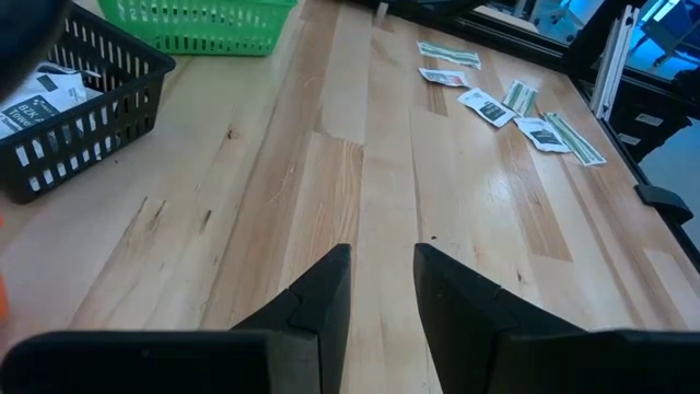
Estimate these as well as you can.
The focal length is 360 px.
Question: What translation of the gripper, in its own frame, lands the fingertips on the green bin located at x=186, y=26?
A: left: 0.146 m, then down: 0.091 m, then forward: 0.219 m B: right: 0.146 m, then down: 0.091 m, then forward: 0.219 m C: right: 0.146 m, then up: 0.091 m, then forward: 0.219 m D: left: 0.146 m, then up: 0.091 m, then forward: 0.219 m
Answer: D

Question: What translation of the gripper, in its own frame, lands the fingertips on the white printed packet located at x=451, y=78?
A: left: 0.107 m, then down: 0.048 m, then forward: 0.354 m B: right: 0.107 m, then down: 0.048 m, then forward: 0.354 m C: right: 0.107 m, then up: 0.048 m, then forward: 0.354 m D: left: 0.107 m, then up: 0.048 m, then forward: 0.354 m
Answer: C

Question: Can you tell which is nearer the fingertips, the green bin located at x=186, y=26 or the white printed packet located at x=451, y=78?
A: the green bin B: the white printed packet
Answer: A

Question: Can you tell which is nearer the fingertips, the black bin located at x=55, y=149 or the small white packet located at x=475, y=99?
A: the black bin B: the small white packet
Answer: A

